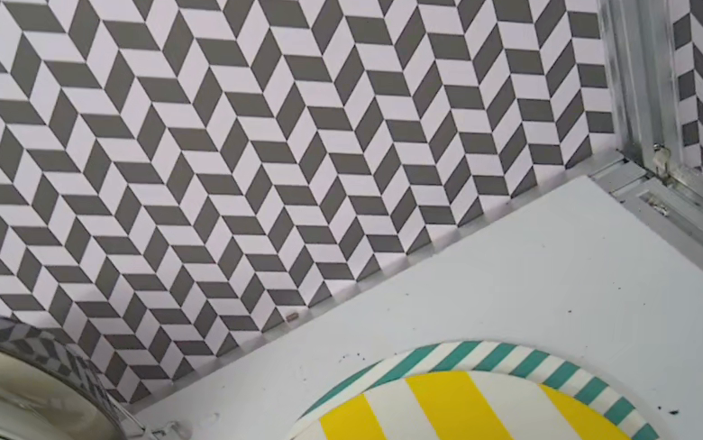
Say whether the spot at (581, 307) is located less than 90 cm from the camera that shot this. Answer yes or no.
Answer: Yes.
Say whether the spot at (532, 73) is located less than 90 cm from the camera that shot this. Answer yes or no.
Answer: Yes.
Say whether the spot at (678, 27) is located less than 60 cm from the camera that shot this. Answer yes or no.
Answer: Yes.
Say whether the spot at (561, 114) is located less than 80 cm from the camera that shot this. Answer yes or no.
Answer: Yes.
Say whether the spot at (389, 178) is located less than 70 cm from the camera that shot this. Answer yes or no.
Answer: Yes.
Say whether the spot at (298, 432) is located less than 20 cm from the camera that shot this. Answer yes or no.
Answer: No.
